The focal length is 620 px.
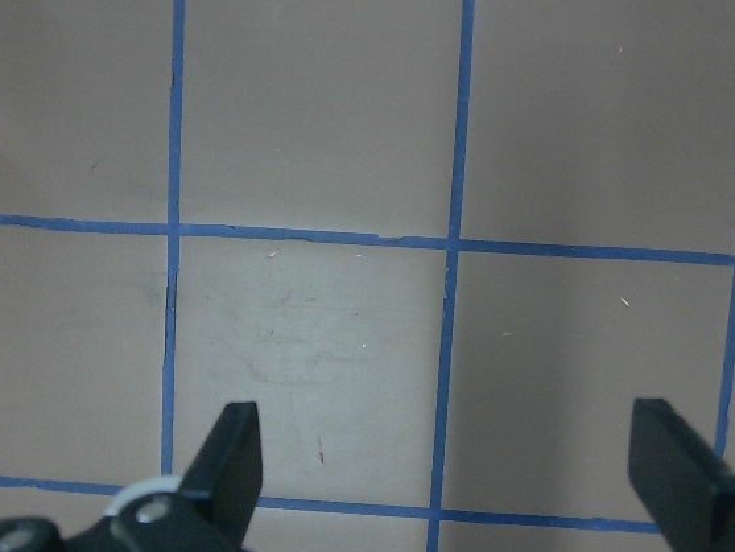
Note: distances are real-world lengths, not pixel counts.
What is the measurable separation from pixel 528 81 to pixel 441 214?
0.130 meters

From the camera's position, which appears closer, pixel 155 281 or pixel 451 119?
pixel 451 119

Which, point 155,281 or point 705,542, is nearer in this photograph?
point 705,542

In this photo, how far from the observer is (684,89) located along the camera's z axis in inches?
19.20

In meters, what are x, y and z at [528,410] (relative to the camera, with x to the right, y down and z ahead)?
(0.138, 0.115, 0.526)

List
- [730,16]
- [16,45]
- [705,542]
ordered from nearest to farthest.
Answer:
[705,542] < [730,16] < [16,45]

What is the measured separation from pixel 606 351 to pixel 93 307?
44.3cm

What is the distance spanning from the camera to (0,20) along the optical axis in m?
0.529

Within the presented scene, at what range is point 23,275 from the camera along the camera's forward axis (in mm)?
550

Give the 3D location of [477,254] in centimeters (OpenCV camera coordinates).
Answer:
(9.2, -1.8, 51.6)

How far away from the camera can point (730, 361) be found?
1.664 feet

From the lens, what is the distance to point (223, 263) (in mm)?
535

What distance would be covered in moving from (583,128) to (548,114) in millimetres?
32

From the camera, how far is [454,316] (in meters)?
0.523

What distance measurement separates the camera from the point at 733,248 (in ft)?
1.632

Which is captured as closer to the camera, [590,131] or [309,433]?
[590,131]

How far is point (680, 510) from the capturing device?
0.116 meters

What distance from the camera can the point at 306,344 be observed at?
0.536 meters

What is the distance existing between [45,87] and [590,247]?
0.478 m

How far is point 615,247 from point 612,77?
14.0cm

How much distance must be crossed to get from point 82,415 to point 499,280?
15.09 inches

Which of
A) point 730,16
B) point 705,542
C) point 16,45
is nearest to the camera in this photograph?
point 705,542

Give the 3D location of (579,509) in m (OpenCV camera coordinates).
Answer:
(0.185, 0.203, 0.532)
